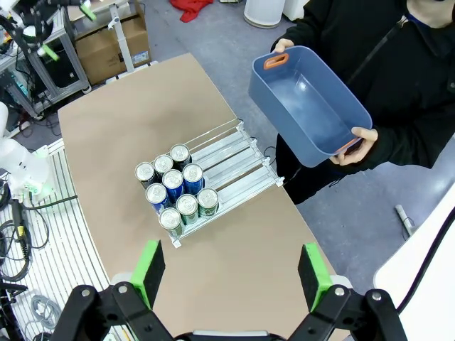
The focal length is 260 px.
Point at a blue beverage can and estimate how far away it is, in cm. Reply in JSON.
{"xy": [193, 173], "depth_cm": 63.0}
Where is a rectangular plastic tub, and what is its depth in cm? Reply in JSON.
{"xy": [301, 95], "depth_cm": 63.5}
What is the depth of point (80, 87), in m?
1.755
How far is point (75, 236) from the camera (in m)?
0.800
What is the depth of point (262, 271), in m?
0.690
